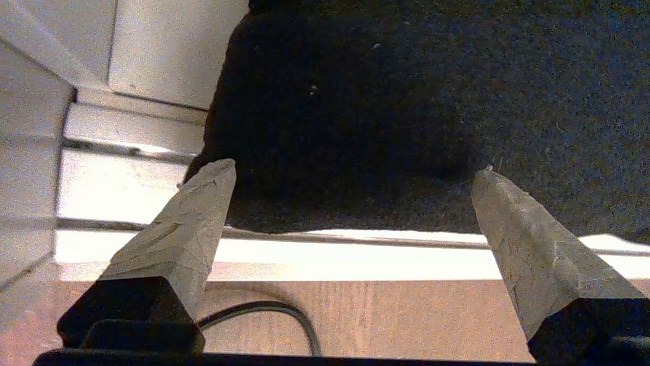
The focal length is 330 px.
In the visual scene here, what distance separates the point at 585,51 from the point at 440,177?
0.094 metres

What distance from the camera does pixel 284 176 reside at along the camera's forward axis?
5.31 inches

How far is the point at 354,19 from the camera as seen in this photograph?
13.0cm

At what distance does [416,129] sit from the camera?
0.465 feet

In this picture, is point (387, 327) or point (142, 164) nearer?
point (142, 164)

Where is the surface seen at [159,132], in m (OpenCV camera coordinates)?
(-0.097, -0.029, 0.194)

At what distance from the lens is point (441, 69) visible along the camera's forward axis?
0.141 meters

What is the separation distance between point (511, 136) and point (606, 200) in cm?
8.3

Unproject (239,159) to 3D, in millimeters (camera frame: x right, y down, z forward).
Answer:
(-34, -9, 133)

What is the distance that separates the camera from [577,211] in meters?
0.176

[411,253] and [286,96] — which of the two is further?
[411,253]

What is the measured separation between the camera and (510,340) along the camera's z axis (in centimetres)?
41.8

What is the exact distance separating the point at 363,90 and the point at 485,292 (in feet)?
1.177

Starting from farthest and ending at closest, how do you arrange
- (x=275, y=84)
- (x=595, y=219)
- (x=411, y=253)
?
(x=411, y=253) > (x=595, y=219) > (x=275, y=84)

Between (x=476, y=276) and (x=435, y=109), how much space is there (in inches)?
8.19

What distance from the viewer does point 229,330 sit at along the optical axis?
0.279 meters

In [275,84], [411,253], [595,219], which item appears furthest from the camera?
[411,253]

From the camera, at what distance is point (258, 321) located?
0.948 ft

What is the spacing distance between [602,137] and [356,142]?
13.2cm

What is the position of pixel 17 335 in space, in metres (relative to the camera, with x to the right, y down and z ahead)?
(-0.212, 0.105, 0.226)

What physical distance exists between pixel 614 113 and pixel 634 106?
0.016 metres

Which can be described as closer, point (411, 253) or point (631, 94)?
point (631, 94)

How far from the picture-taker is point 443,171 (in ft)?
0.479
